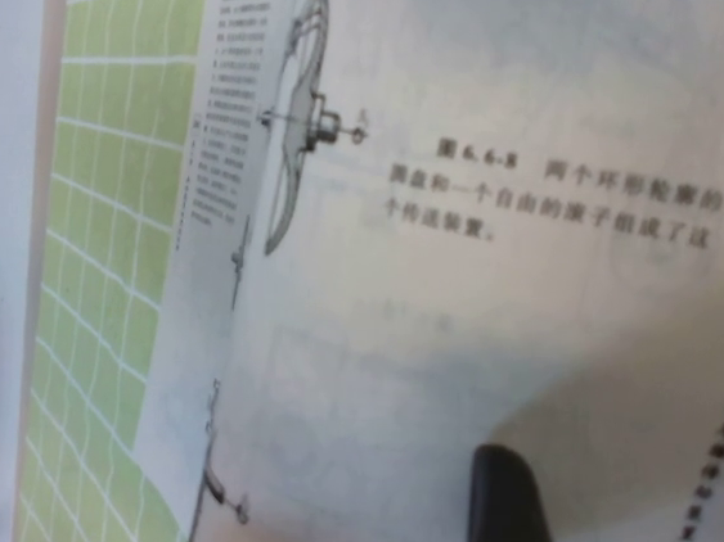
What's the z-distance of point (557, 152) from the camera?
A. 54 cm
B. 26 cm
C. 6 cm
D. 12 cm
D
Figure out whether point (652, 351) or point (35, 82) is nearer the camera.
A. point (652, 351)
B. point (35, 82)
A
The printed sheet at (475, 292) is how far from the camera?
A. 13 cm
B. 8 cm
A
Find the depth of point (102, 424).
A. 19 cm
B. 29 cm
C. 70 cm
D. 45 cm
D
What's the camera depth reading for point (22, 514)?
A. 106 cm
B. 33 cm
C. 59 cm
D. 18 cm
C
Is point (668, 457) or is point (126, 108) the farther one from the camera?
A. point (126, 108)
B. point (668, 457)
A
